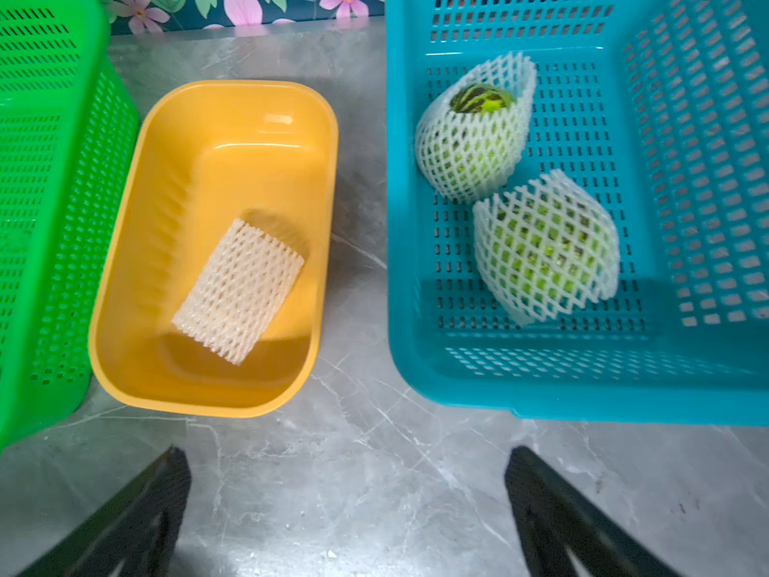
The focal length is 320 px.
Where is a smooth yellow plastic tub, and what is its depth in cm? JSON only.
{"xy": [235, 151], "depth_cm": 32.4}
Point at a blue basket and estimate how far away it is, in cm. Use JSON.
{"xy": [658, 119], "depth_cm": 27.4}
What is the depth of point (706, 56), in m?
0.241
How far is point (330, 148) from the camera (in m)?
0.249
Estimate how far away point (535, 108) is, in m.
0.316
